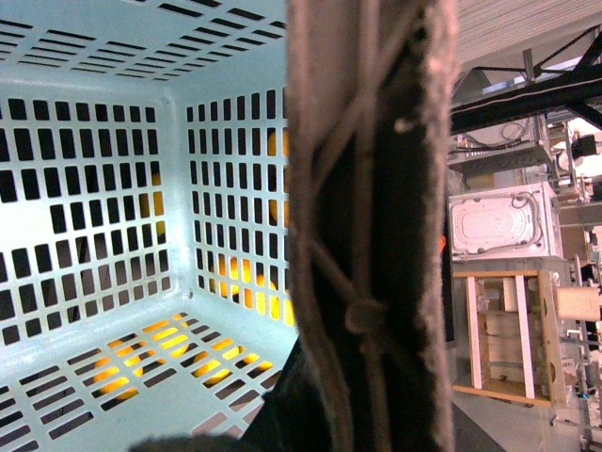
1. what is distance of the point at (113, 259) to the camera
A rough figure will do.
Its depth is about 31 centimetres.
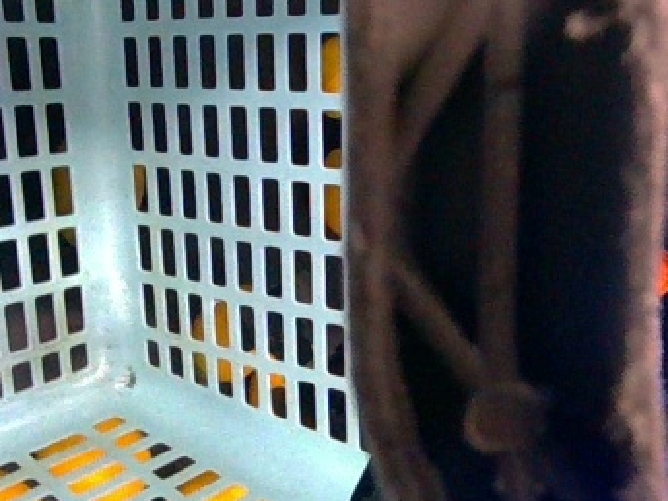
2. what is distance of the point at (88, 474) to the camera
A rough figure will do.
Its depth is about 32 centimetres.
